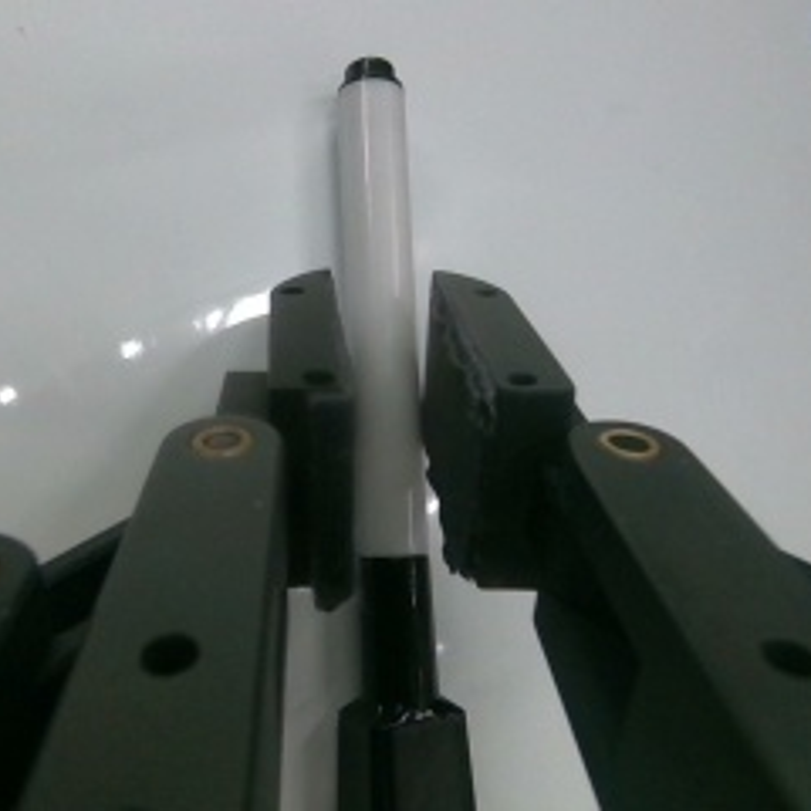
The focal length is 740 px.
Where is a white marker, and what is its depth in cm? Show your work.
Pixel: (376, 251)
Endpoints: (364, 59), (388, 555)
Size in the image = √((388 - 364)² + (555 - 59)²) = 497 px
True size ≈ 7.5 cm
Depth = focal length × true size / size in the image = 740 × 7.5 / 497 = 11.2 cm
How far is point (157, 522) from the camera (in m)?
0.065
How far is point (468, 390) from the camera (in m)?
0.088
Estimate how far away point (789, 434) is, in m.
0.159
